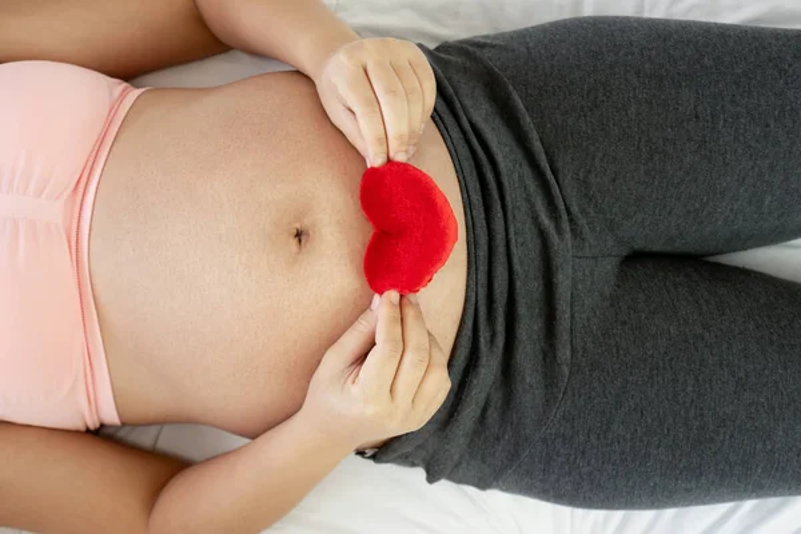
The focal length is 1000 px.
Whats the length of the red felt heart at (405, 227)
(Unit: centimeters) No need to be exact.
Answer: 10 centimeters.
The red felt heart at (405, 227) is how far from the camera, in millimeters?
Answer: 794 millimeters.
